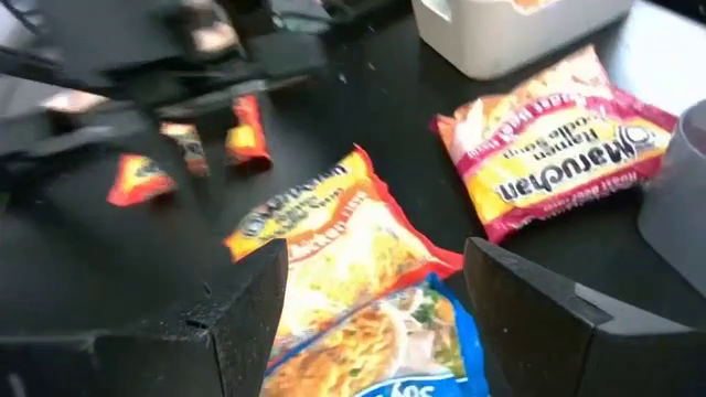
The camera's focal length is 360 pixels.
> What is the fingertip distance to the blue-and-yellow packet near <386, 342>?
3.4 in
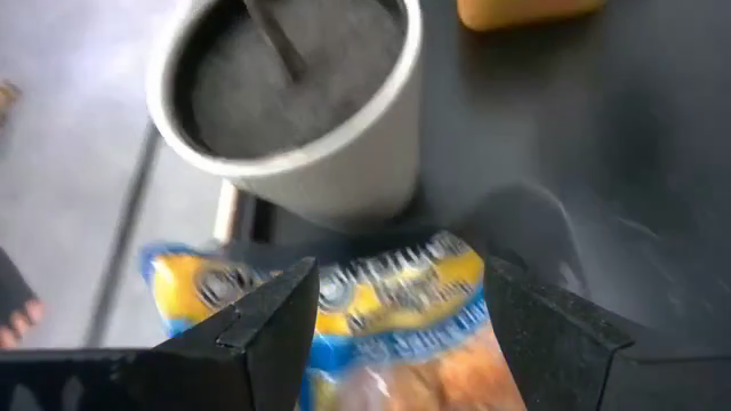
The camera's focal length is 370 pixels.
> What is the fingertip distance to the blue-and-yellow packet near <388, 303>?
2.5 in
